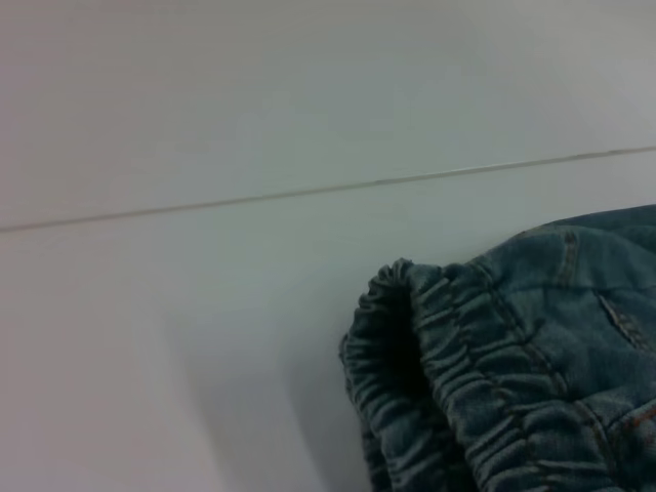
Seen from the camera, the point at (25, 100) lies at a depth of 38.8 centimeters.
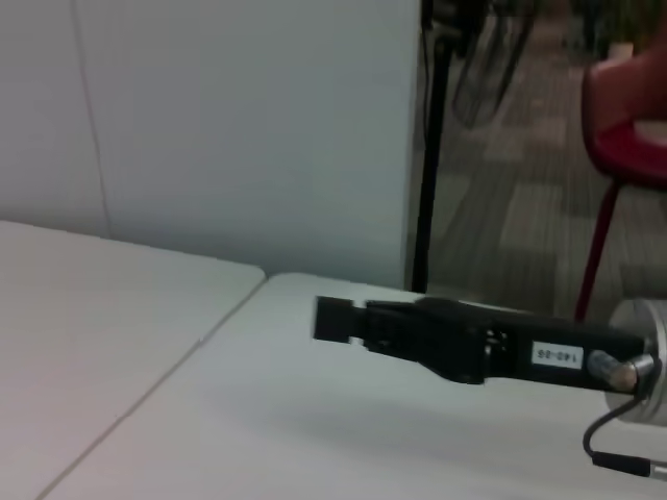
Seen from the camera, the point at (523, 244) lies at a depth of 252.9 centimeters.
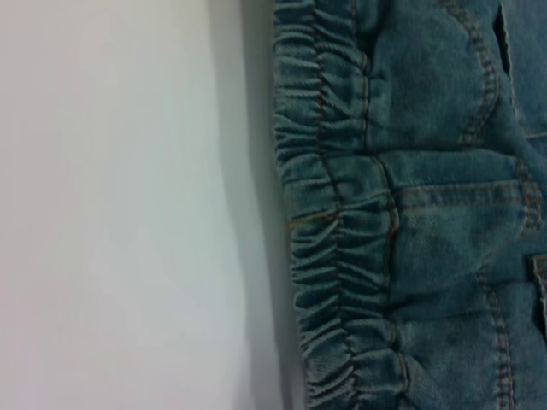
Seen from the camera, the point at (336, 64) lies at a depth of 20.2 centimeters.
